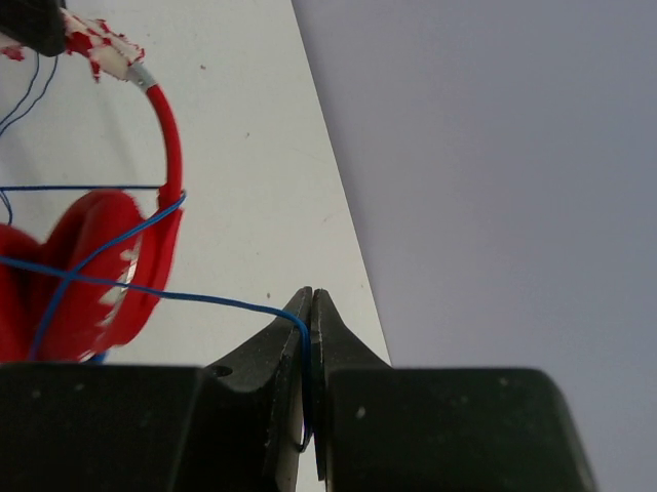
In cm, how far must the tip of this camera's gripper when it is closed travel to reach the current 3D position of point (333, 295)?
45.6

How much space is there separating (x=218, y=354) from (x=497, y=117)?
435 millimetres

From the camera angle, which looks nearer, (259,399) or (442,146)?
(259,399)

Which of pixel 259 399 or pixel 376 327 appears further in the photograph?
pixel 376 327

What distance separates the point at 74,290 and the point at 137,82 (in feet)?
0.356

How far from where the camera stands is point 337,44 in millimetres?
586

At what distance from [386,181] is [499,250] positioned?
190 millimetres

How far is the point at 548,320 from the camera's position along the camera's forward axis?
0.535 m

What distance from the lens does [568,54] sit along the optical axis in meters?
0.432

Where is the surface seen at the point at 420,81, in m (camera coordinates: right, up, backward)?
(0.122, 0.228, -0.534)

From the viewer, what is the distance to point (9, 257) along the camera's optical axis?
0.188 meters

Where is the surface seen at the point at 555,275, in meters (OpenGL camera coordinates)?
(0.291, -0.030, -0.512)

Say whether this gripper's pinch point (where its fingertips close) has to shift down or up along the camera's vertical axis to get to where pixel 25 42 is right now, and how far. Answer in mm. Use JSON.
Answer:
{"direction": "up", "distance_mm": 116}

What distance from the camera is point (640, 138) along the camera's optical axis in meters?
0.420

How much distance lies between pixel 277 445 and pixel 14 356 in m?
0.178

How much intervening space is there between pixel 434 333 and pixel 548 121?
1.141ft

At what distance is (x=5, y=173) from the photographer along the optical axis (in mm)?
310

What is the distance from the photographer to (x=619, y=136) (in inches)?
16.90

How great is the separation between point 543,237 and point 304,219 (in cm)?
31.4

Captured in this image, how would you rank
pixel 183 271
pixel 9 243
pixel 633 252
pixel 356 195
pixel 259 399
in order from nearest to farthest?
pixel 259 399 < pixel 9 243 < pixel 183 271 < pixel 633 252 < pixel 356 195

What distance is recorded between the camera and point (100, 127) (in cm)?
36.7

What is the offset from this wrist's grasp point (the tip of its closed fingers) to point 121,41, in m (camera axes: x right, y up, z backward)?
(-0.096, 0.121, -0.046)

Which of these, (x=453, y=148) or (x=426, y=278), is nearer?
(x=453, y=148)

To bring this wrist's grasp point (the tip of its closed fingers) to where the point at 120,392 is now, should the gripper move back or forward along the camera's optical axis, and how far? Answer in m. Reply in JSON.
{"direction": "back", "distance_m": 0.117}

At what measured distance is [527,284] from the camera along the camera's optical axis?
1.759 ft

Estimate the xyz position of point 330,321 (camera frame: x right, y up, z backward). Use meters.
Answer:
(0.000, -0.018, -0.107)

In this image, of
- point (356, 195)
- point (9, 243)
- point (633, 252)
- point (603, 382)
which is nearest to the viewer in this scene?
point (9, 243)
